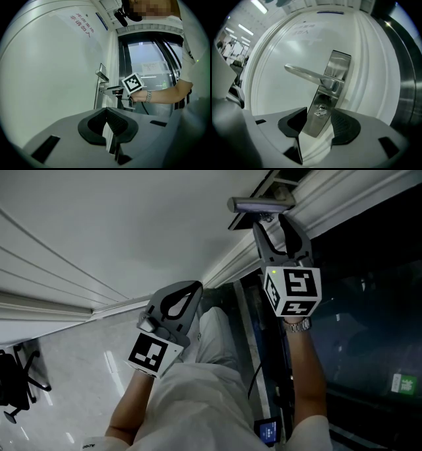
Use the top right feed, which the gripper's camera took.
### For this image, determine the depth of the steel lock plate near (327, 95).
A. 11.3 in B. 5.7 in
B.

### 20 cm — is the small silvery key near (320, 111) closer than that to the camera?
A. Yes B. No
A.

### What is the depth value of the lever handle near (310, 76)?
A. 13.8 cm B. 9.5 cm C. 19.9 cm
B.

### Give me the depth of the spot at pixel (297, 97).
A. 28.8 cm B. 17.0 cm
B.

